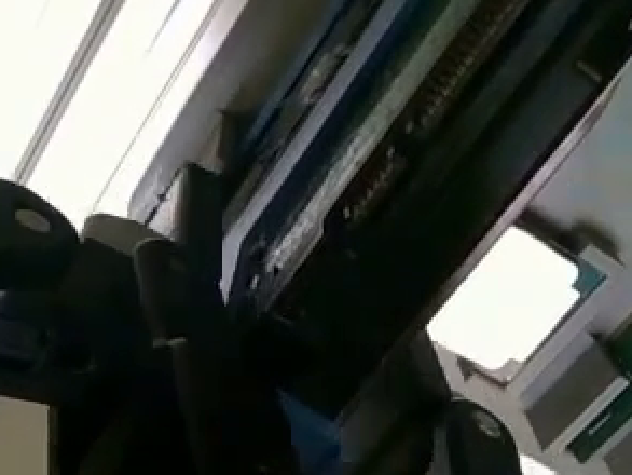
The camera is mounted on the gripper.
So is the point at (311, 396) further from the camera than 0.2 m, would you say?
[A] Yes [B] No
[B] No

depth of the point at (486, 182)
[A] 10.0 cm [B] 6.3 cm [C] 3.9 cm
[A] 10.0 cm

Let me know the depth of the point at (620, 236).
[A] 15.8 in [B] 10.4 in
[B] 10.4 in

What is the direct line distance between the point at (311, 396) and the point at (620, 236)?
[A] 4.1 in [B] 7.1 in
[B] 7.1 in

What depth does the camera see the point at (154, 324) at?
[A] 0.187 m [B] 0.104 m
[B] 0.104 m

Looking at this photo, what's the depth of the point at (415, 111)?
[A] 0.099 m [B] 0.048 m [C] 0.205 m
[A] 0.099 m

